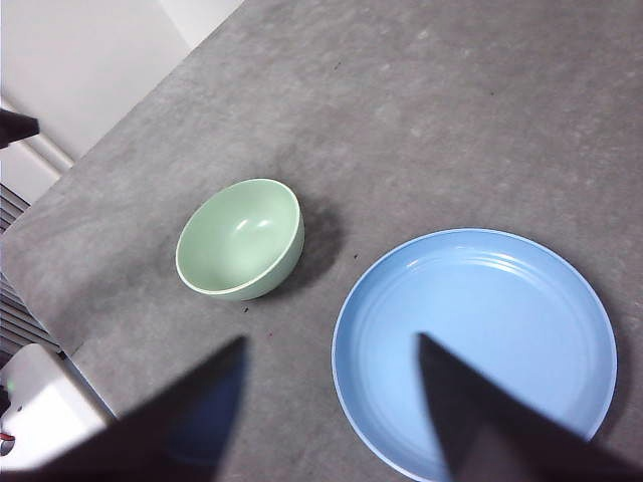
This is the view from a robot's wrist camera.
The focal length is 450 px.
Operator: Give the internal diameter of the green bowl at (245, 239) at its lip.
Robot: 0.137 meters
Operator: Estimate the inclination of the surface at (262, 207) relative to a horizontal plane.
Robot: 54 degrees
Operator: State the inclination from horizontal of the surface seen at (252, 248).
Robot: 4 degrees
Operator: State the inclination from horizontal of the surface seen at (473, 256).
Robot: 33 degrees
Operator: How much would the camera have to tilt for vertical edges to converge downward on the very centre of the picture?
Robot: 42 degrees
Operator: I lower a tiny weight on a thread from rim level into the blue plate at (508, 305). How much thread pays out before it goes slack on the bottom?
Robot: 0.022 meters
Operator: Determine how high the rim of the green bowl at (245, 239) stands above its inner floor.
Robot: 0.053 meters
